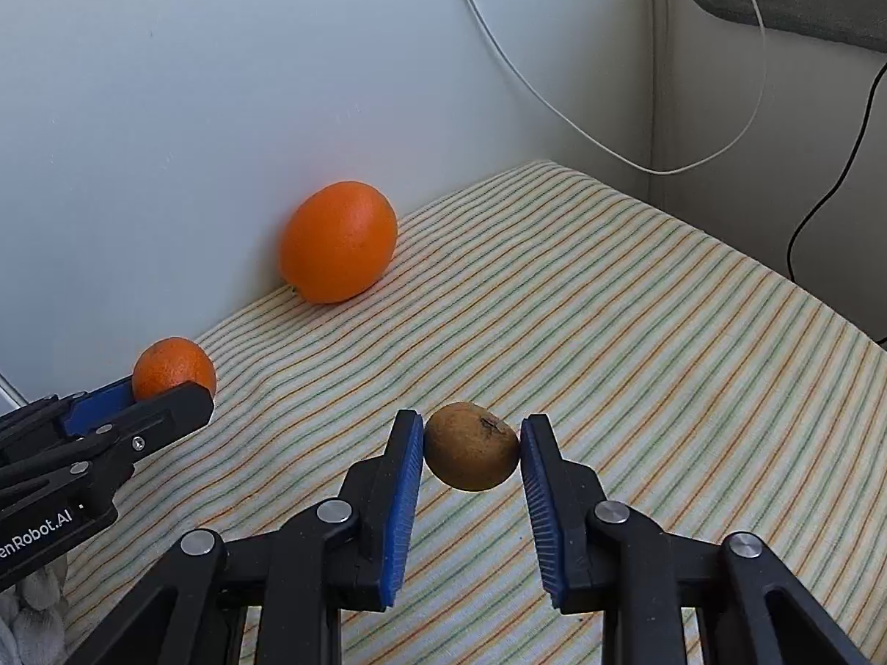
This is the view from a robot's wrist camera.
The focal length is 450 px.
- Would `dist(the orange fruit at pixel (339, 240)) < dist(the brown kiwi-like fruit at pixel (469, 449))` evaluate to true, with dist measured from the camera?
- No.
- If the robot must push one through a tight opening, which is the safer choice, the orange fruit at pixel (339, 240) or the brown kiwi-like fruit at pixel (469, 449)?
- The brown kiwi-like fruit.
